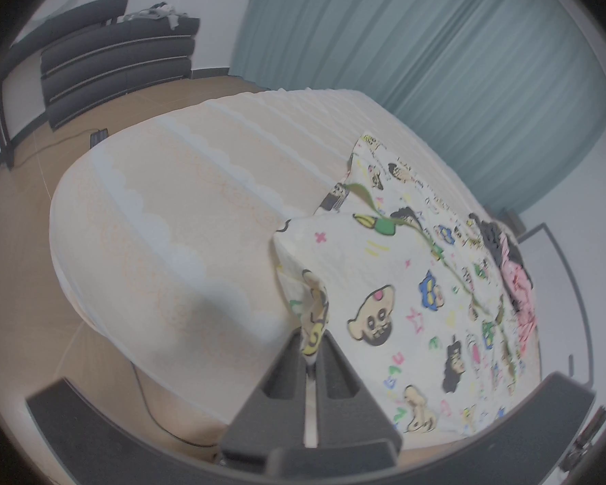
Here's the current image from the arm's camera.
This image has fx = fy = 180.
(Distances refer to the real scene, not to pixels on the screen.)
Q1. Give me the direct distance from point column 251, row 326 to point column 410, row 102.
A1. about 169.7 cm

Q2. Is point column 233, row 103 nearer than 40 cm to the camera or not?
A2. yep

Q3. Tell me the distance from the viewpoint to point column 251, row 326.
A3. about 8.4 cm

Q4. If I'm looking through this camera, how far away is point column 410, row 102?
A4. about 100.7 cm

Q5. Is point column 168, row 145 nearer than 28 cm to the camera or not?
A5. yep

